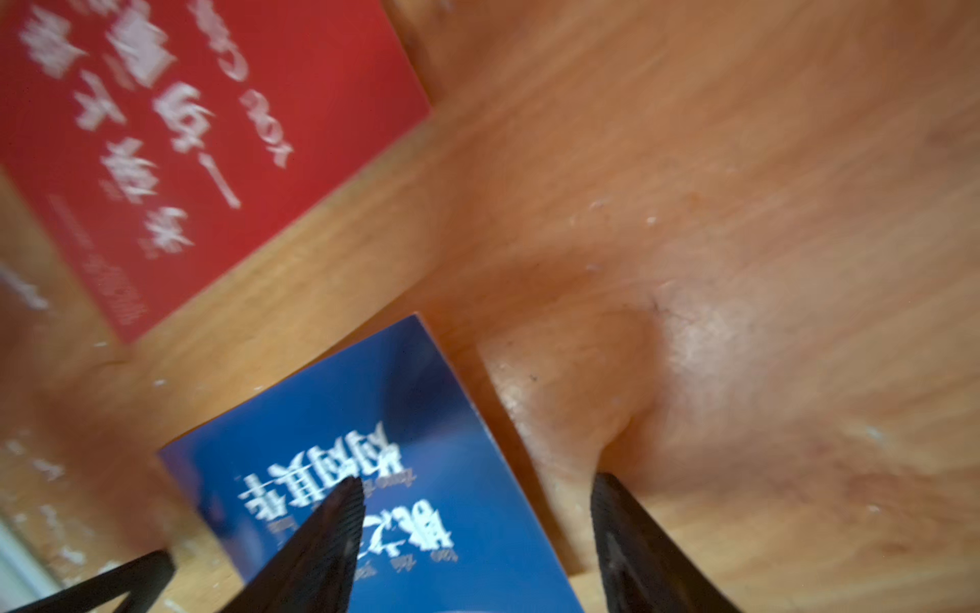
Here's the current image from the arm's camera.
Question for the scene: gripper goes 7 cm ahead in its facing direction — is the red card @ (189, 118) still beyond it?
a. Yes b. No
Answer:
b. No
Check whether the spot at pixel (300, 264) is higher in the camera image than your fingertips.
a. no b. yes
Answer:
b. yes
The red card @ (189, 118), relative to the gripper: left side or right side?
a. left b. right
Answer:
a. left
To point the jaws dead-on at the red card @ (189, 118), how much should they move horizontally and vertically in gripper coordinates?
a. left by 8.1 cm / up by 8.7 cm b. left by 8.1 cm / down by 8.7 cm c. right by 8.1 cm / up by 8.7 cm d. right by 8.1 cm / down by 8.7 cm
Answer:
a. left by 8.1 cm / up by 8.7 cm
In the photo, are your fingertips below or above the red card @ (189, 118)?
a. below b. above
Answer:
a. below
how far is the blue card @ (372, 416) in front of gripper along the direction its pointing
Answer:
1.9 cm.
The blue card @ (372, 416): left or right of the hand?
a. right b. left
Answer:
b. left
